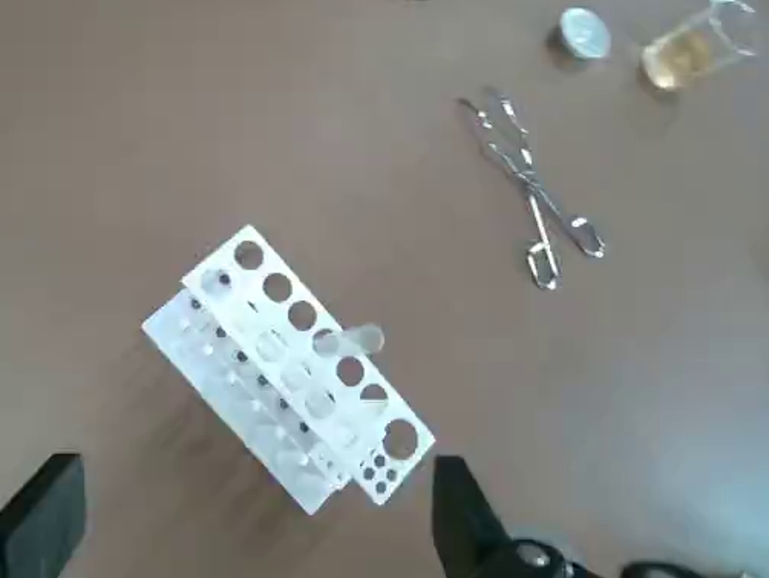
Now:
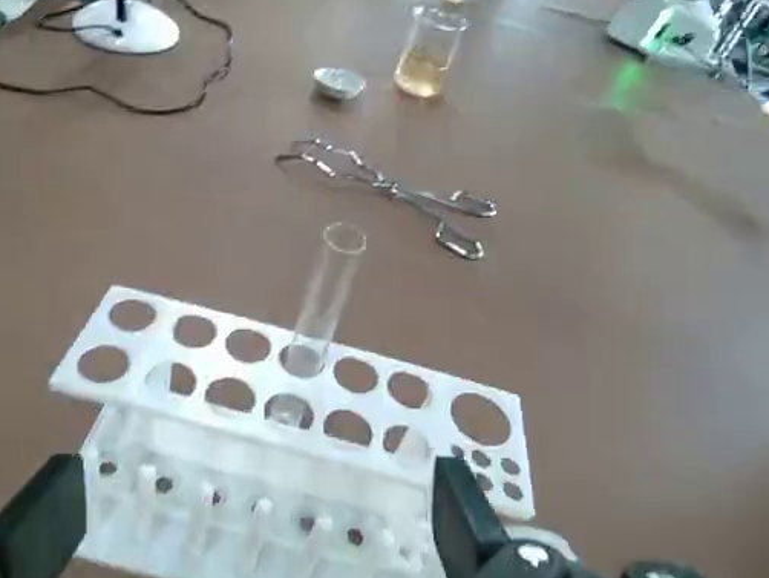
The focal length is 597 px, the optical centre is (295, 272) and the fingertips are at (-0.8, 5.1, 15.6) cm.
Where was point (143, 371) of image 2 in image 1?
[233, 301]
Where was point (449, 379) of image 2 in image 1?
[402, 405]
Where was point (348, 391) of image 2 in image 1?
[338, 379]
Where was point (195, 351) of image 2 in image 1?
[269, 303]
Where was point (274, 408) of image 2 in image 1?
[290, 366]
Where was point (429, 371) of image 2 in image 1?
[395, 393]
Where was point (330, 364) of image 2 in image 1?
[340, 355]
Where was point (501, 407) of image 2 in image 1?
[419, 440]
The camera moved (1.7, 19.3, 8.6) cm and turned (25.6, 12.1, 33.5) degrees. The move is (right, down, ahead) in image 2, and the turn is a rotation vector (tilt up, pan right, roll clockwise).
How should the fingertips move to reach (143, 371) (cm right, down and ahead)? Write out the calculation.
Match in image 1: (233, 301)
Lens distortion: small
Without the rotation = (233, 301) rotated by (-25.6, -12.1, -33.5) degrees = (207, 665)
Shift in y = 665 - 371 = 294 px
Pixels from centre = 665 - 272 = 393 px
Depth = (focal length * move down - pixels from centre * move ahead) / shift = (597 * 19.3 - 393 * 8.6) / 294 = (11522.1 - 3379.8) / 294 = 8142.3 / 294 = 27.7 cm
Right of the camera = (x - centre x) * depth / focal length = (143 - 295) * 27.7 / 597 = -7.1 cm
Down from the camera = (y - centre y) * depth / focal length = (371 - 272) * 27.7 / 597 = 4.6 cm
Offset = (right, down, depth) - fingertips = (-7.1, 4.6, 27.7) - (-0.8, 5.1, 15.6) = (-6.3, -0.5, 12.1) cm
Is that point where the fingertips would close? no
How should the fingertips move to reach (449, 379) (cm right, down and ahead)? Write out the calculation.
Match in image 1: (402, 405)
Lens distortion: small
Without the rotation = (402, 405) rotated by (-25.6, -12.1, -33.5) degrees = (438, 647)
Shift in y = 647 - 379 = 268 px
Pixels from centre = 647 - 272 = 375 px
Depth = (focal length * move down - pixels from centre * move ahead) / shift = (597 * 19.3 - 375 * 8.6) / 268 = (11522.1 - 3225) / 268 = 8297.1 / 268 = 31.0 cm
Right of the camera = (x - centre x) * depth / focal length = (449 - 295) * 31.0 / 597 = 8.0 cm
Down from the camera = (y - centre y) * depth / focal length = (379 - 272) * 31.0 / 597 = 5.6 cm
Offset = (right, down, depth) - fingertips = (8.0, 5.6, 31.0) - (-0.8, 5.1, 15.6) = (8.8, 0.5, 15.4) cm
Is that point where the fingertips would close? no
